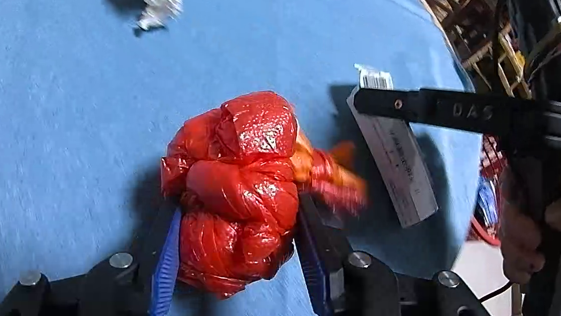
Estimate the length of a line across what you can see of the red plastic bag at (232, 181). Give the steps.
Real span ≈ 6.4 cm
Edges: (186, 122), (290, 255)
Span in the image = √((290 − 186)² + (255 − 122)²) = 169 px
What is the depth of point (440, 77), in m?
0.301
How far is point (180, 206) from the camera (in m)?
0.108
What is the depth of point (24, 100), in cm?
15.2
